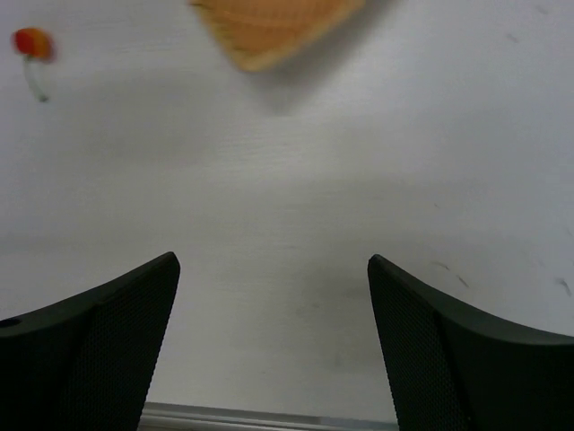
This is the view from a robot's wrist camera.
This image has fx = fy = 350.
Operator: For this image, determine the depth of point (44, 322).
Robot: 0.07 m
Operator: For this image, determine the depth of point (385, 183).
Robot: 0.26 m
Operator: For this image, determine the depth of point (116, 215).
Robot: 0.30 m
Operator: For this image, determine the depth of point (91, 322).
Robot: 0.08 m
